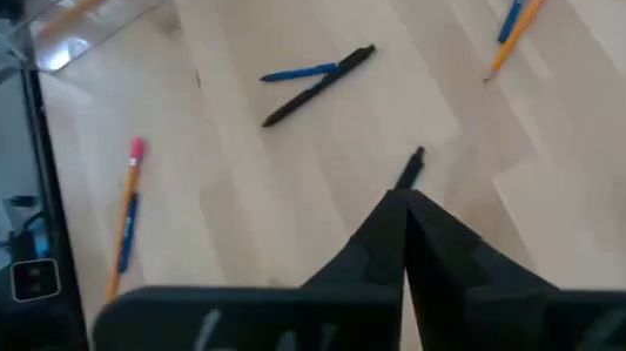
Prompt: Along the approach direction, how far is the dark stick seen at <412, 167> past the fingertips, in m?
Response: 0.233 m ahead.

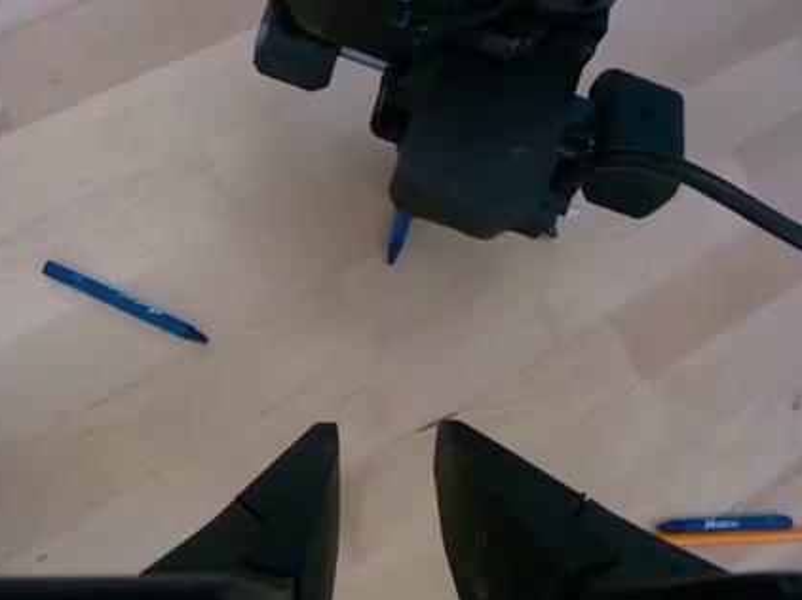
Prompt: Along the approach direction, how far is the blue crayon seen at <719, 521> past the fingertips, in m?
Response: 0.213 m ahead.

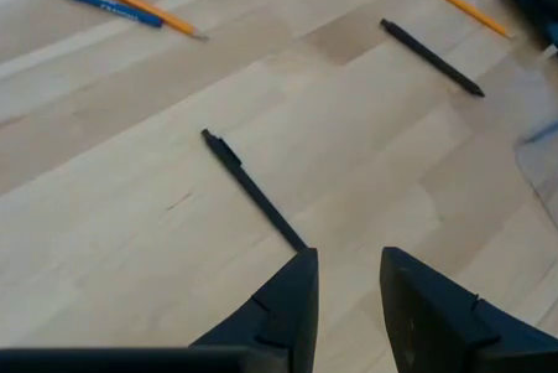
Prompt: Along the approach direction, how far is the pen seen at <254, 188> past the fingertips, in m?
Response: 0.231 m ahead.

